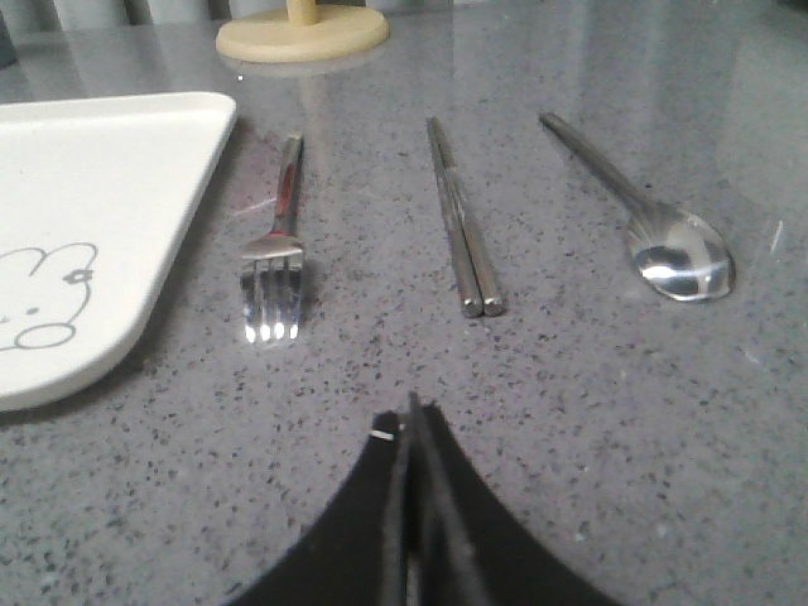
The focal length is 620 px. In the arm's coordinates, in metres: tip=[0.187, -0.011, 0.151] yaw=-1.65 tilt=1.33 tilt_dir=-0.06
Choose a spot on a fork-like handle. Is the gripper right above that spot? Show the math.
Fork-like handle: at (293, 150)
Where the gripper would land: (434, 591)
Offset right in the picture: about -0.066 m
Offset up in the picture: about 0.246 m
Picture right, in the arm's axes = (cos(yaw), sin(yaw)) = (cos(-1.65), sin(-1.65)) = (-0.079, -0.997)
Picture up, in the arm's axes = (-sin(yaw), cos(yaw)) = (0.997, -0.079)
Move = offset right * picture right + offset up * picture up = -0.066 * (-0.079, -0.997) + 0.246 * (0.997, -0.079) = (0.250, 0.046) m
New position = tip + move = (0.187, -0.011) + (0.250, 0.046) = (0.437, 0.035) m
Distance to move = sqrt(0.250^2 + 0.046^2) = 0.254 m
Lined up (within 0.02 m)? 0.254 >= 0.02, so no
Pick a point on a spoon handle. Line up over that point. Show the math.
Spoon handle: at (638, 202)
Where the gripper would land: (434, 591)
Offset right in the picture: about 0.098 m
Offset up in the picture: about 0.172 m
Picture right, in the arm's axes = (cos(yaw), sin(yaw)) = (cos(-1.65), sin(-1.65)) = (-0.079, -0.997)
Picture up, in the arm's axes = (-sin(yaw), cos(yaw)) = (0.997, -0.079)
Move = offset right * picture right + offset up * picture up = 0.098 * (-0.079, -0.997) + 0.172 * (0.997, -0.079) = (0.164, -0.111) m
New position = tip + move = (0.187, -0.011) + (0.164, -0.111) = (0.351, -0.122) m
Distance to move = sqrt(0.164^2 + (-0.111)^2) = 0.198 m
Lined up already (within 0.02 m)? 0.198 >= 0.02, so no
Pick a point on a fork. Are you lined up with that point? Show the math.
Fork: at (273, 270)
Where the gripper would land: (434, 591)
Offset right in the picture: about -0.055 m
Offset up in the picture: about 0.120 m
Picture right, in the arm's axes = (cos(yaw), sin(yaw)) = (cos(-1.65), sin(-1.65)) = (-0.079, -0.997)
Picture up, in the arm's axes = (-sin(yaw), cos(yaw)) = (0.997, -0.079)
Move = offset right * picture right + offset up * picture up = -0.055 * (-0.079, -0.997) + 0.120 * (0.997, -0.079) = (0.124, 0.045) m
New position = tip + move = (0.187, -0.011) + (0.124, 0.045) = (0.311, 0.034) m
Distance to move = sqrt(0.124^2 + 0.045^2) = 0.132 m
Lined up (within 0.02 m)? 0.132 >= 0.02, so no
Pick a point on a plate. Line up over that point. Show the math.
Plate: at (105, 177)
Where the gripper would land: (434, 591)
Offset right in the picture: about -0.164 m
Offset up in the picture: about 0.229 m
Picture right, in the arm's axes = (cos(yaw), sin(yaw)) = (cos(-1.65), sin(-1.65)) = (-0.079, -0.997)
Picture up, in the arm's axes = (-sin(yaw), cos(yaw)) = (0.997, -0.079)
Move = offset right * picture right + offset up * picture up = -0.164 * (-0.079, -0.997) + 0.229 * (0.997, -0.079) = (0.241, 0.145) m
New position = tip + move = (0.187, -0.011) + (0.241, 0.145) = (0.428, 0.134) m
Distance to move = sqrt(0.241^2 + 0.145^2) = 0.281 m
Lined up already (within 0.02 m)? 0.281 >= 0.02, so no
